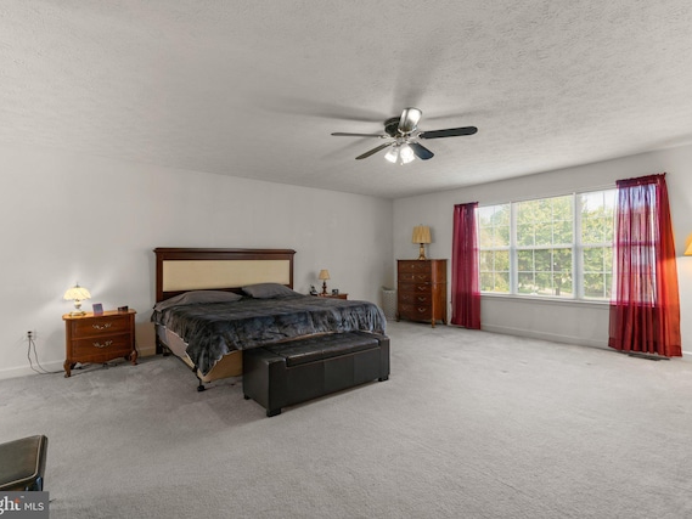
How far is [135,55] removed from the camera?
7.58 feet

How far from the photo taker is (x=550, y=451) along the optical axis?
2.25 m

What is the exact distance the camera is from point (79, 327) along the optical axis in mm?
3940

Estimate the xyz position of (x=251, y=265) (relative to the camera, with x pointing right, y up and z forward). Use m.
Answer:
(-1.50, -0.10, 5.66)

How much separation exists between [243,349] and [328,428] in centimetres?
114

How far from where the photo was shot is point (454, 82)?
8.61 feet

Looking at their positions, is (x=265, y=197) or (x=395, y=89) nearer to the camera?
(x=395, y=89)

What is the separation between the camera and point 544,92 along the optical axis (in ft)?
9.21

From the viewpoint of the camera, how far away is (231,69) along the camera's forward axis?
2.50m

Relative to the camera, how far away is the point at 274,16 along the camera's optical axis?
6.36 feet

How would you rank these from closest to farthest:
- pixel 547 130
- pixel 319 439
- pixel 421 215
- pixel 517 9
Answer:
1. pixel 517 9
2. pixel 319 439
3. pixel 547 130
4. pixel 421 215

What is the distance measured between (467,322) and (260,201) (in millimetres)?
4153

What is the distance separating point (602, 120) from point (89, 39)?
418cm

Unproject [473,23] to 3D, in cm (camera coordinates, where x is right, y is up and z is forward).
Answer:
(73, 134, 199)

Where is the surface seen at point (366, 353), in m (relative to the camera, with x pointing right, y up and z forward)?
(0.20, -0.91, 3.43)

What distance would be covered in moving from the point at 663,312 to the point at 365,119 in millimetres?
4244

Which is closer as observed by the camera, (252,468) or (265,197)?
(252,468)

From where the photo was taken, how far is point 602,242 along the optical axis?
4.84 metres

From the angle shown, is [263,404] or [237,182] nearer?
[263,404]

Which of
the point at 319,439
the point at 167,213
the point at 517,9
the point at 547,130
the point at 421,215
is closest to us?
the point at 517,9

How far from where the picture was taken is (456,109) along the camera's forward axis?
310 centimetres

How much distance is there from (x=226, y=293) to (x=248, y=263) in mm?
786

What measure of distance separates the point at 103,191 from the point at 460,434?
15.9 feet
